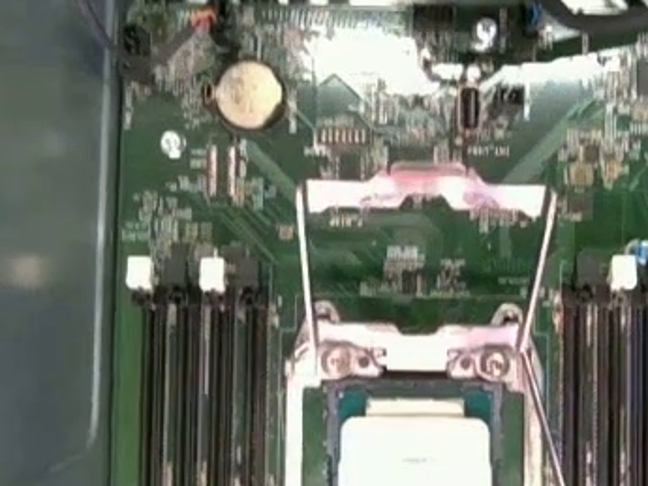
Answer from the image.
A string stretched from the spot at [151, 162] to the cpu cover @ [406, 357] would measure 0.097 m.
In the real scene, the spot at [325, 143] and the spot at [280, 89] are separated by 0.021 m, point to point.
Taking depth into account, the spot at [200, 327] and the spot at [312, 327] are 0.034 m apart.
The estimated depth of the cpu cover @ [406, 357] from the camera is 0.215 m.
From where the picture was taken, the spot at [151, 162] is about 0.232 m away.
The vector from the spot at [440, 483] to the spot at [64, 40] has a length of 0.158 m.
